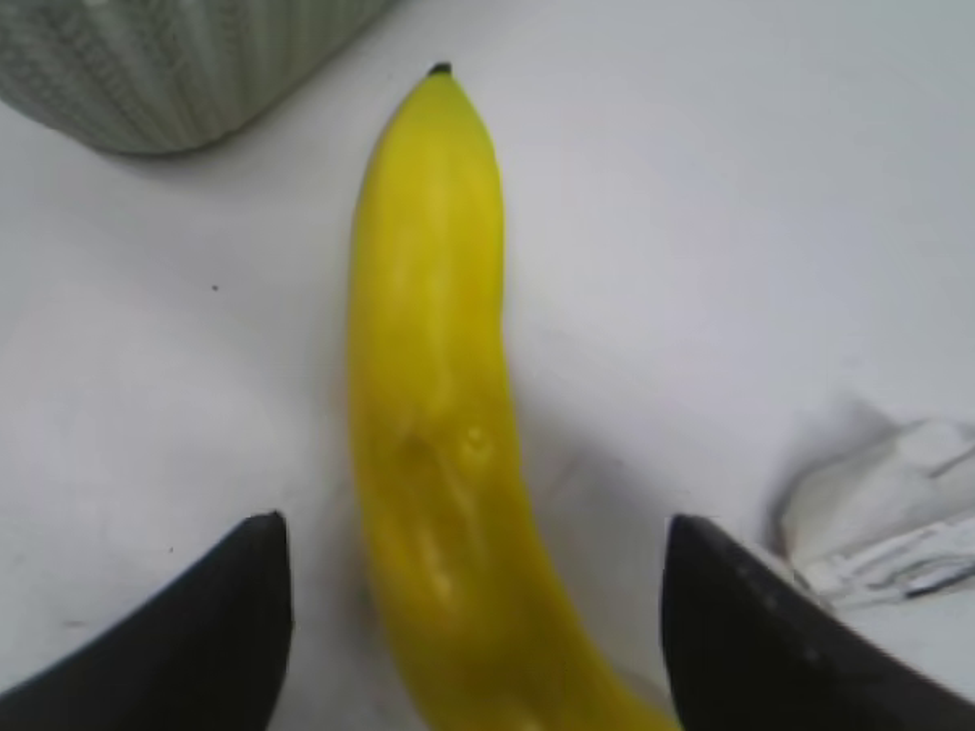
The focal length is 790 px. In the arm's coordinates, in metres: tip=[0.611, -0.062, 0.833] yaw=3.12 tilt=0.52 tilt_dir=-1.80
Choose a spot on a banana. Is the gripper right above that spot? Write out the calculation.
Banana: at (427, 421)
Going straight down, the gripper lands at: (460, 576)
Offset right in the image ≈ -0.007 m
Offset up in the image ≈ 0.028 m
Image right, in the arm's axes = (cos(yaw), sin(yaw)) = (cos(3.12), sin(3.12)) = (-1.000, 0.022)
Image up, in the arm's axes = (-sin(yaw), cos(yaw)) = (-0.022, -1.000)
Move = offset right * image right + offset up * image up = -0.007 * (-1.000, 0.022) + 0.028 * (-0.022, -1.000) = (0.006, -0.028) m
Target = tip + move = (0.611, -0.062) + (0.006, -0.028) = (0.617, -0.090) m
Distance to move = sqrt(0.006^2 + (-0.028)^2) = 0.029 m
Lined up (within 0.02 m)? 0.029 >= 0.02, so no
